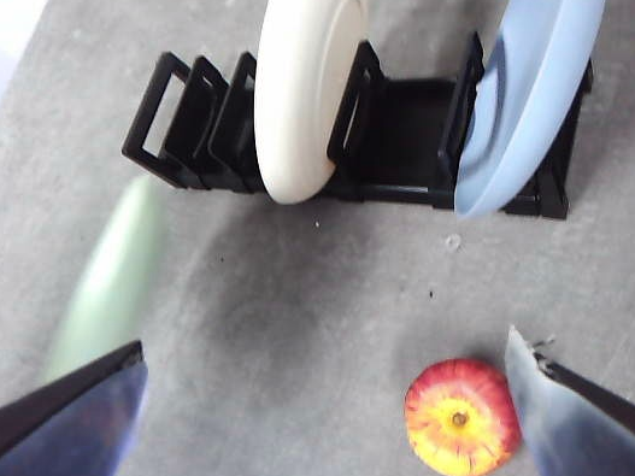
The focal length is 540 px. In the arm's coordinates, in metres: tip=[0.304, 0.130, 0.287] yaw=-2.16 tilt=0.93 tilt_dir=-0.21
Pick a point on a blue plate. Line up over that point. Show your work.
Blue plate: at (533, 84)
Going straight down, the gripper lands at: (495, 457)
Error right in the picture ≈ 0.058 m
Error up in the picture ≈ 0.148 m
Picture right, in the arm's axes = (cos(yaw), sin(yaw)) = (cos(-2.16), sin(-2.16)) = (-0.556, -0.831)
Picture up, in the arm's axes = (-sin(yaw), cos(yaw)) = (0.831, -0.556)
Move = error right × picture right + error up × picture up = 0.058 × (-0.556, -0.831) + 0.148 × (0.831, -0.556) = (0.091, -0.130) m
New position = tip + move = (0.304, 0.130) + (0.091, -0.130) = (0.395, 0.000) m
Distance to move = √(0.091² + (-0.130)²) = 0.159 m
Lined up before moving (within 0.02 m)? 0.159 ≥ 0.02, so no
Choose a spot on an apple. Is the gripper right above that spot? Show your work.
Apple: at (457, 417)
Going straight down, the gripper lands at: (495, 457)
Error right in the picture ≈ -0.018 m
Error up in the picture ≈ 0.022 m
Picture right, in the arm's axes = (cos(yaw), sin(yaw)) = (cos(-2.16), sin(-2.16)) = (-0.556, -0.831)
Picture up, in the arm's axes = (-sin(yaw), cos(yaw)) = (0.831, -0.556)
Move = error right × picture right + error up × picture up = -0.018 × (-0.556, -0.831) + 0.022 × (0.831, -0.556) = (0.028, 0.003) m
New position = tip + move = (0.304, 0.130) + (0.028, 0.003) = (0.332, 0.133) m
Distance to move = √(0.028² + 0.003²) = 0.028 m
Lined up (within 0.02 m)? 0.028 ≥ 0.02, so no
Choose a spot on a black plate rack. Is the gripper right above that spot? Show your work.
Black plate rack: at (406, 145)
Going straight down, the gripper lands at: (495, 457)
Error right in the picture ≈ -0.046 m
Error up in the picture ≈ 0.251 m
Picture right, in the arm's axes = (cos(yaw), sin(yaw)) = (cos(-2.16), sin(-2.16)) = (-0.556, -0.831)
Picture up, in the arm's axes = (-sin(yaw), cos(yaw)) = (0.831, -0.556)
Move = error right × picture right + error up × picture up = -0.046 × (-0.556, -0.831) + 0.251 × (0.831, -0.556) = (0.234, -0.101) m
New position = tip + move = (0.304, 0.130) + (0.234, -0.101) = (0.538, 0.029) m
Distance to move = √(0.234² + (-0.101)²) = 0.255 m
Lined up (within 0.02 m)? 0.255 ≥ 0.02, so no
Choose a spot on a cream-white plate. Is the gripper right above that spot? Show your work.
Cream-white plate: at (307, 72)
Going straight down, the gripper lands at: (495, 457)
Error right in the picture ≈ -0.069 m
Error up in the picture ≈ 0.218 m
Picture right, in the arm's axes = (cos(yaw), sin(yaw)) = (cos(-2.16), sin(-2.16)) = (-0.556, -0.831)
Picture up, in the arm's axes = (-sin(yaw), cos(yaw)) = (0.831, -0.556)
Move = error right × picture right + error up × picture up = -0.069 × (-0.556, -0.831) + 0.218 × (0.831, -0.556) = (0.220, -0.064) m
New position = tip + move = (0.304, 0.130) + (0.220, -0.064) = (0.524, 0.066) m
Distance to move = √(0.220² + (-0.064)²) = 0.229 m
Lined up (within 0.02 m)? 0.229 ≥ 0.02, so no
